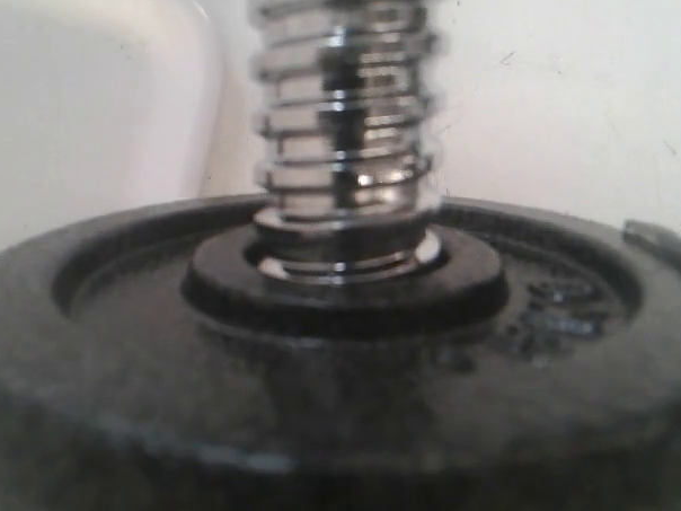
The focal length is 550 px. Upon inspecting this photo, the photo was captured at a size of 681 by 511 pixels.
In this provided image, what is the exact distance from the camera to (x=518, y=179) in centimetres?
17.7

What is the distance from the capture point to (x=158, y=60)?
0.161 meters

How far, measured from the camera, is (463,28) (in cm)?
17.8

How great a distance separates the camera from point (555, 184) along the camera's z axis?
17.8cm

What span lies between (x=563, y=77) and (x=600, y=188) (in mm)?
38

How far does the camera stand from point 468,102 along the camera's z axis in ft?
0.580

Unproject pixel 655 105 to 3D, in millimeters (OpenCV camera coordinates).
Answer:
(104, -49, 183)

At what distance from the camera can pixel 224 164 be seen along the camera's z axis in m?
0.166

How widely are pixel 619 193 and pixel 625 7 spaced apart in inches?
2.46

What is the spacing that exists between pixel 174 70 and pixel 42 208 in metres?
0.055

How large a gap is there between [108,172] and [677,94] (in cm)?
18.2

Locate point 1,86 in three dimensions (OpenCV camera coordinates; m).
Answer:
(-0.098, -0.049, 0.158)

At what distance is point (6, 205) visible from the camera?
6.23 inches

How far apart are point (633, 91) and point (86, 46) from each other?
172 millimetres

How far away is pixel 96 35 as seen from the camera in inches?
6.25

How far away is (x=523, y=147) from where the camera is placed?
17.7 cm

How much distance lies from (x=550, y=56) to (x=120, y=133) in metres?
0.138

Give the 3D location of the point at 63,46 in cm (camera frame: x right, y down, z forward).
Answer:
(-8.0, -6.0, 15.8)
